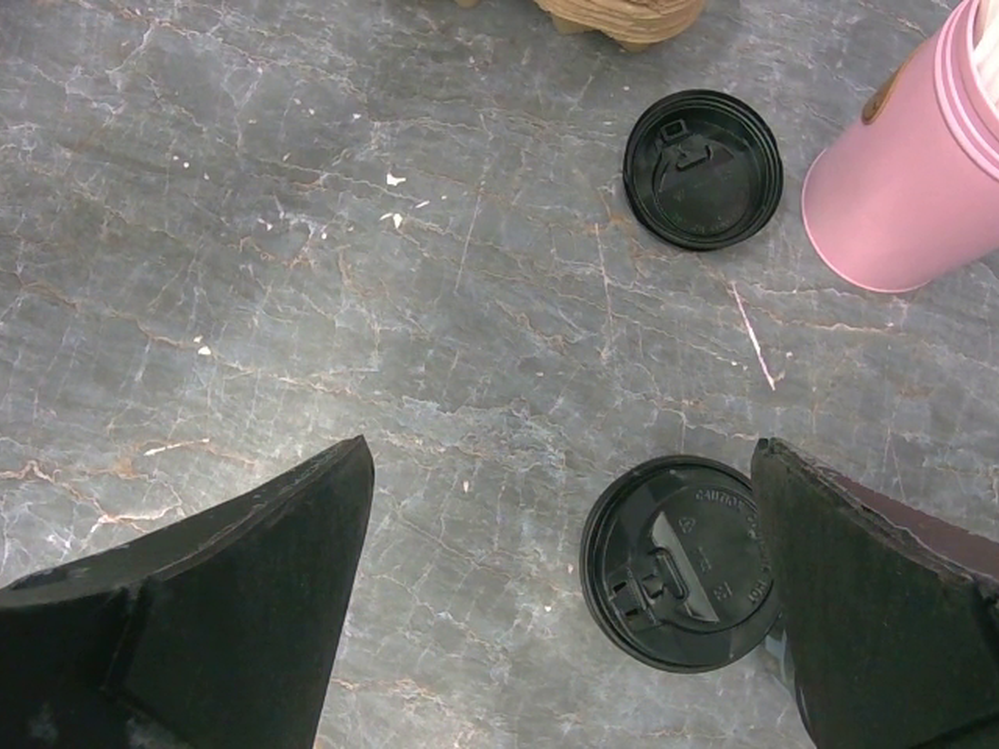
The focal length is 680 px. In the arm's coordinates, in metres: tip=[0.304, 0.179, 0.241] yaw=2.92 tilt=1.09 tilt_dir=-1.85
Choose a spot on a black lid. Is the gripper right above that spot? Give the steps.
Black lid: pixel (675, 562)
Going straight down, the gripper lands at: (522, 488)
Offset right in the picture ≈ 0.059 m
Offset up in the picture ≈ -0.033 m
Picture right, in the arm's axes = (cos(yaw), sin(yaw)) = (cos(2.92), sin(2.92)) = (-0.976, 0.220)
Picture up, in the arm's axes = (-sin(yaw), cos(yaw)) = (-0.220, -0.976)
Move = offset right × picture right + offset up × picture up = 0.059 × (-0.976, 0.220) + (-0.033) × (-0.220, -0.976) = (-0.050, 0.045) m
Goal = tip + move = (0.304, 0.179) + (-0.050, 0.045) = (0.254, 0.224) m
Length of the move = √((-0.050)² + 0.045²) = 0.067 m
Lined up (within 0.02 m)? 0.067 ≥ 0.02, so no
